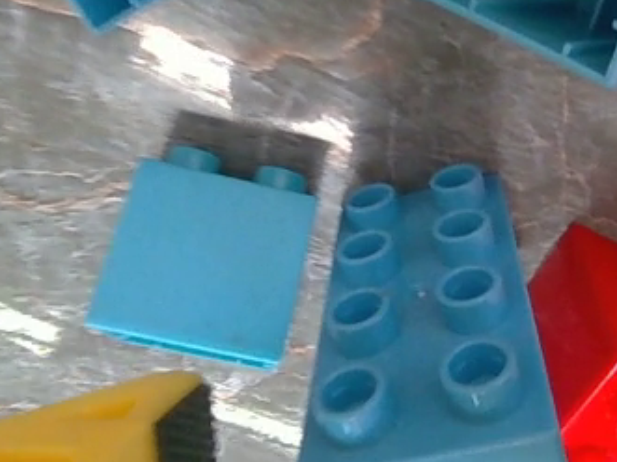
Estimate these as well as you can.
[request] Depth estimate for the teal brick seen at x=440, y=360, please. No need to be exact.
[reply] 10 centimeters
